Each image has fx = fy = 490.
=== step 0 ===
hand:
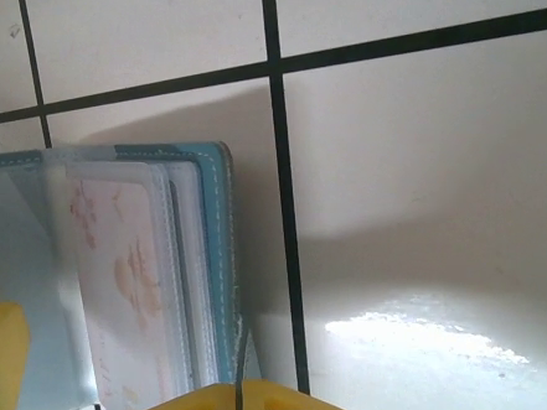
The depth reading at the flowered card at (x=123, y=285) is 6 in.
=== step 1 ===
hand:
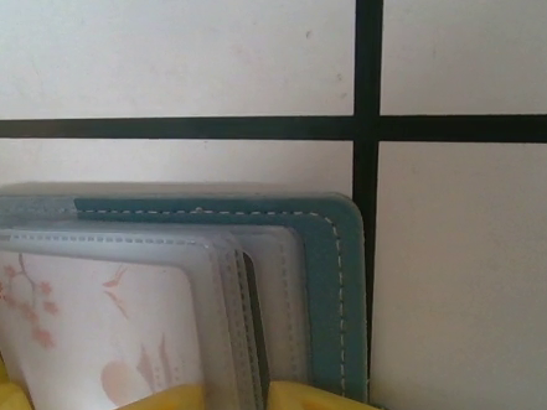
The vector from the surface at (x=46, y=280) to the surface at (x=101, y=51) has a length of 2 in.
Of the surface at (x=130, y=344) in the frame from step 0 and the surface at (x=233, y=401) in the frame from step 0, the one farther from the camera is the surface at (x=130, y=344) in the frame from step 0.
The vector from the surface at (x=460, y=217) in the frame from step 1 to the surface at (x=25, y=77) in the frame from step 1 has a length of 3 in.
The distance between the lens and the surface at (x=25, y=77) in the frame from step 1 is 4 in.
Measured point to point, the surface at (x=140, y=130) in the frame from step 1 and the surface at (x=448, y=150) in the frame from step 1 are 2 in apart.
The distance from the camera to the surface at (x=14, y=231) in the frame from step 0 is 6 in.
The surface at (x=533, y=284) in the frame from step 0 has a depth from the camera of 4 in.
